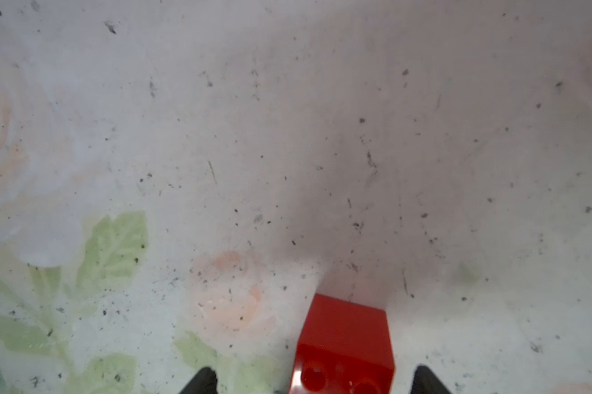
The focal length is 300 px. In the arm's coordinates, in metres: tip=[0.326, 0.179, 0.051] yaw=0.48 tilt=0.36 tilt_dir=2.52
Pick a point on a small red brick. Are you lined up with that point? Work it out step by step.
Small red brick: pixel (340, 347)
Spot straight below the gripper: (316, 378)
Offset right in the picture ≈ 0.007 m
Offset up in the picture ≈ 0.007 m
Picture right, in the arm's axes = (cos(yaw), sin(yaw)) = (cos(0.48), sin(0.48)) = (0.887, 0.462)
Picture up, in the arm's axes = (-sin(yaw), cos(yaw)) = (-0.462, 0.887)
Move = offset right × picture right + offset up × picture up = 0.007 × (0.887, 0.462) + 0.007 × (-0.462, 0.887) = (0.003, 0.009) m
Goal = tip + move = (0.326, 0.179) + (0.003, 0.009) = (0.329, 0.188) m
Distance to move = √(0.003² + 0.009²) = 0.009 m
Lined up (within 0.02 m)? 0.009 < 0.02, so yes
